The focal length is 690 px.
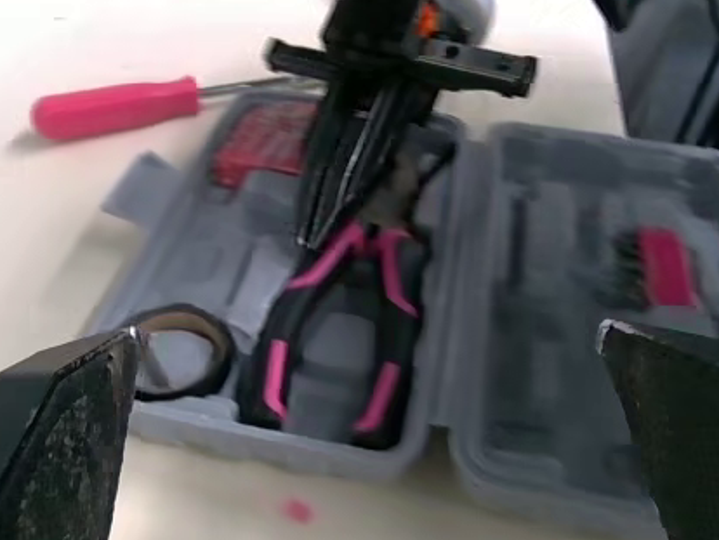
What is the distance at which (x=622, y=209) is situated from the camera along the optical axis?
304 millimetres

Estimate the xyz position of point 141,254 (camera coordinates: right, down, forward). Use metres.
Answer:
(-0.083, -0.006, 0.257)

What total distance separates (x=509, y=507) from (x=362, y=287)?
9.4 cm

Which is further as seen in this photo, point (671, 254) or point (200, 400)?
point (671, 254)

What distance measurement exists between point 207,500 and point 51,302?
104 mm

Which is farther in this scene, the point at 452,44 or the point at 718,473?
the point at 452,44

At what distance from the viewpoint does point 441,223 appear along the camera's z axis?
27.6 cm

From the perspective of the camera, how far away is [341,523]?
20.4 centimetres

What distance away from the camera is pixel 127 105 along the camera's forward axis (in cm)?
33.9

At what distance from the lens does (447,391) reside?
0.223 m

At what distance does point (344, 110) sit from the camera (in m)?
0.275

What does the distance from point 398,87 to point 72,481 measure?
22.2cm

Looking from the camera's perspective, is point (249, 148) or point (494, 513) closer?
point (494, 513)

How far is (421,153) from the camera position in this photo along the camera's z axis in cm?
29.8

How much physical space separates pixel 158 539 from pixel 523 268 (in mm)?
165

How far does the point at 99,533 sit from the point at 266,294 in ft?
0.555

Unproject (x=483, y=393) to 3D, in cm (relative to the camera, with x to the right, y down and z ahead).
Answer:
(4.0, 4.0, 22.2)

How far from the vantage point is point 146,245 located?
0.853 ft

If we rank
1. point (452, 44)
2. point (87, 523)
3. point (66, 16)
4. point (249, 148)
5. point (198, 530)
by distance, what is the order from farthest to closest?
point (66, 16)
point (249, 148)
point (452, 44)
point (198, 530)
point (87, 523)

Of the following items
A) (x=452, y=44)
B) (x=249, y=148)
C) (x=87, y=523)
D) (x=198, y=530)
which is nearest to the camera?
(x=87, y=523)

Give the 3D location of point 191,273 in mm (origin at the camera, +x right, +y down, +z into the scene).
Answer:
(-64, 1, 260)

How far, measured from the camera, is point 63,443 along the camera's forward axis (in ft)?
0.228

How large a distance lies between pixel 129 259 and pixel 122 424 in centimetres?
19.6
